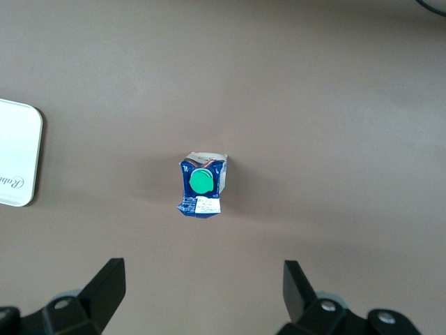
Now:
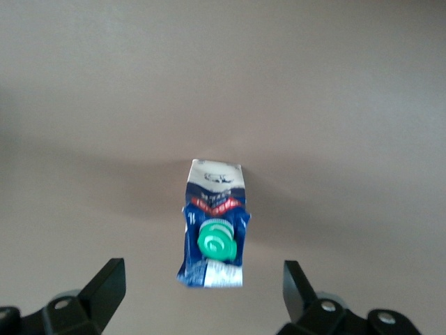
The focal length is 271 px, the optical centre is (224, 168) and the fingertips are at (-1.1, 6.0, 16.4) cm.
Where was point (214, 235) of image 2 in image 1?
[199, 176]
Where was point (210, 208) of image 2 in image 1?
[196, 165]
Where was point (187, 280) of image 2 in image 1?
[183, 208]
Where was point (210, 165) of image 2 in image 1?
[203, 153]
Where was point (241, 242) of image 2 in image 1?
[216, 181]
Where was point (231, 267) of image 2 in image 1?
[212, 200]
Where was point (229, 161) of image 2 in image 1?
[218, 152]
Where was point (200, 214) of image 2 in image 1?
[191, 166]
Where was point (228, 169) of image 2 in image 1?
[216, 155]
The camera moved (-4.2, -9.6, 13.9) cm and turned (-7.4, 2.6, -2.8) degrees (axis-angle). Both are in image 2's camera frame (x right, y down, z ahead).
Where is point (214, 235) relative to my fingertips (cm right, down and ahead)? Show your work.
In image 1: (199, 176)
Lens distortion: small
Corrected for the turn = (199, 176) rotated by (7.4, -2.6, 2.8) degrees = (187, 139)
Shift in y = 139 - 235 = -96 px
Pixels from centre = 139 - 168 = -29 px
Depth = (focal length · move down - pixels from centre · move ahead) / shift = (271 · (-9.6) - (-29) · 13.9) / (-96) = (-2601.6 - (-403.1)) / (-96) = -2198.5 / (-96) = 22.9 cm
Right of the camera = (x - centre x) · depth / focal length = (214 - 224) · 22.9 / 271 = -0.8 cm
Down from the camera = (y - centre y) · depth / focal length = (235 - 168) · 22.9 / 271 = 5.7 cm
From the fingertips = (right, down, depth) - fingertips = (-0.8, 5.7, 22.9) - (-1.1, 6.0, 16.4) = (0.3, -0.3, 6.5) cm
Would closing now pinch that exact spot? no
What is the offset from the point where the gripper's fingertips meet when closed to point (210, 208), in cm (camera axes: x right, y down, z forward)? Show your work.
In image 1: (196, 165)
Lens distortion: small
Corrected for the turn = (196, 165) rotated by (7.4, -2.6, 2.8) degrees = (184, 128)
Shift in y = 128 - 208 = -80 px
Pixels from centre = 128 - 168 = -40 px
Depth = (focal length · move down - pixels from centre · move ahead) / shift = (271 · (-9.6) - (-40) · 13.9) / (-80) = (-2601.6 - (-556)) / (-80) = -2045.6 / (-80) = 25.6 cm
Right of the camera = (x - centre x) · depth / focal length = (210 - 224) · 25.6 / 271 = -1.3 cm
Down from the camera = (y - centre y) · depth / focal length = (208 - 168) · 25.6 / 271 = 3.8 cm
From the fingertips = (right, down, depth) - fingertips = (-1.3, 3.8, 25.6) - (-1.1, 6.0, 16.4) = (-0.2, -2.2, 9.2) cm
Would closing now pinch that exact spot? no
